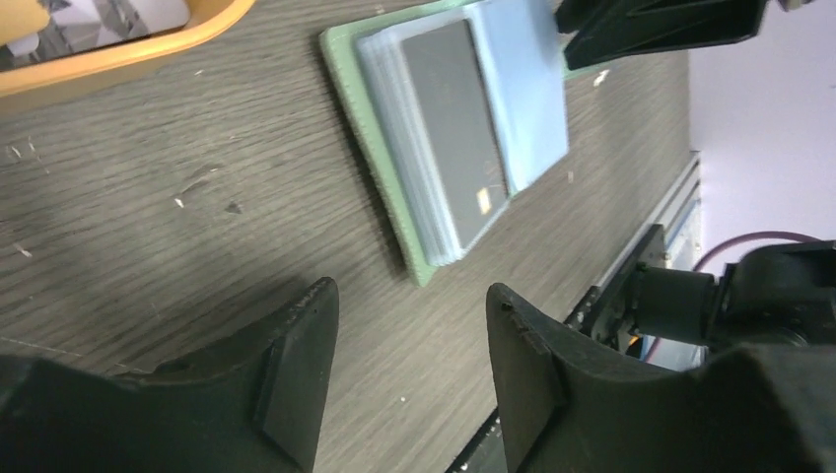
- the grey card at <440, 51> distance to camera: 0.166 m.
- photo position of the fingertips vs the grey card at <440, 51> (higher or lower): Lower.
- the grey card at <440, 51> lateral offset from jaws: Right 0.011 m.
